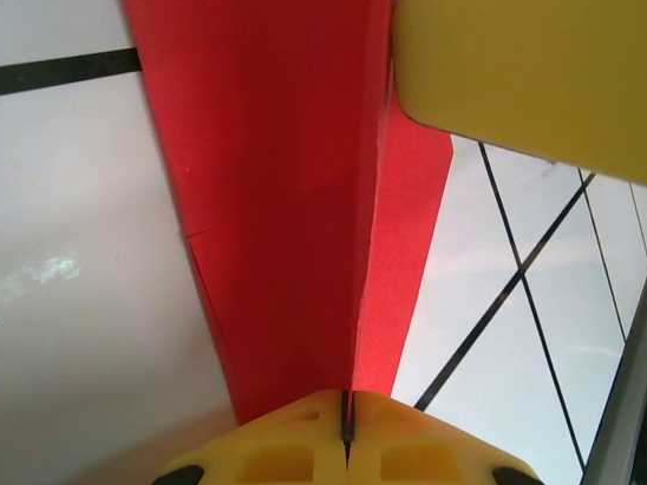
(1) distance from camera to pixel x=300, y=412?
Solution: Maybe 0.081m.
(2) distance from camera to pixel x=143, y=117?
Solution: Maybe 0.082m.
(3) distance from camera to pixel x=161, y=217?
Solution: Maybe 0.082m.
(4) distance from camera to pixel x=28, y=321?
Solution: Maybe 0.067m.
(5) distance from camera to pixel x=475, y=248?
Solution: Maybe 0.155m.
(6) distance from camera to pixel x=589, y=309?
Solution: Maybe 0.227m.
